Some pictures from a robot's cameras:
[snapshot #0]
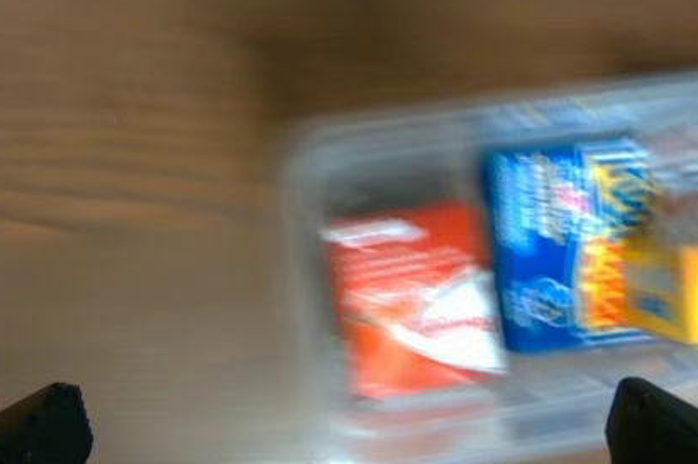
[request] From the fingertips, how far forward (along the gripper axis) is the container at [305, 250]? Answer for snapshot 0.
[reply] Approx. 18.7 centimetres.
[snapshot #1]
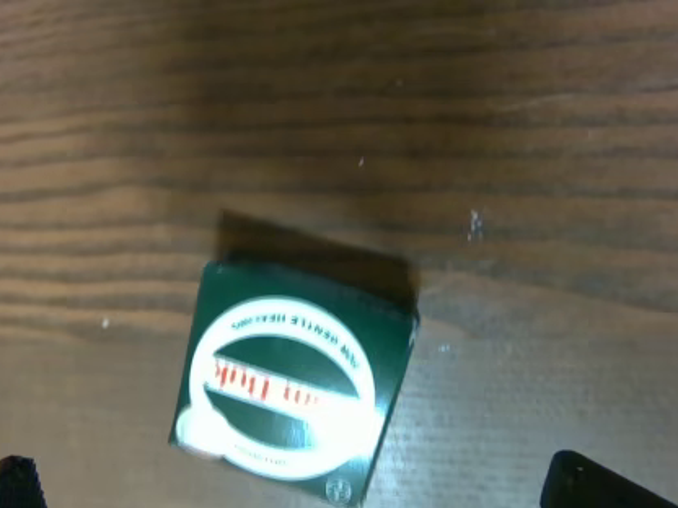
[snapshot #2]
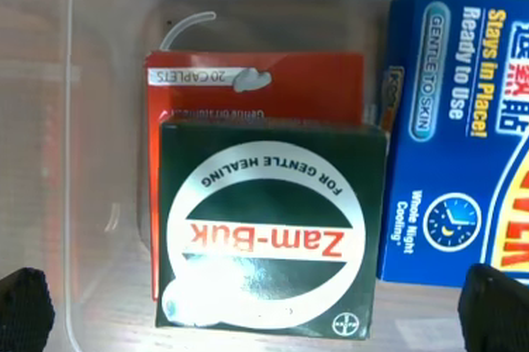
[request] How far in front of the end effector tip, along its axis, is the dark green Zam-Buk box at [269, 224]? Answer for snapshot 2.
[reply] The dark green Zam-Buk box at [269, 224]: 3.4 centimetres.
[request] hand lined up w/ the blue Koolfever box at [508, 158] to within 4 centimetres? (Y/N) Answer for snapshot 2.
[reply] N
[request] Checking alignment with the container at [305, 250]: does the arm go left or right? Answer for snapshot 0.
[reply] Pretty sure it's left.
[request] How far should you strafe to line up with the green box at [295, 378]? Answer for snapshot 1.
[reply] Probably 0.5 centimetres to the right.
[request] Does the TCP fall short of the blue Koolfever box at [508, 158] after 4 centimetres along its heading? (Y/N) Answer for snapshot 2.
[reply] Y
